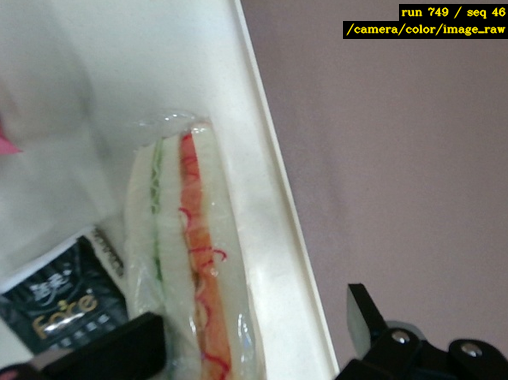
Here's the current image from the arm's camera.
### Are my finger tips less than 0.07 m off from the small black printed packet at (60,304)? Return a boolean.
False

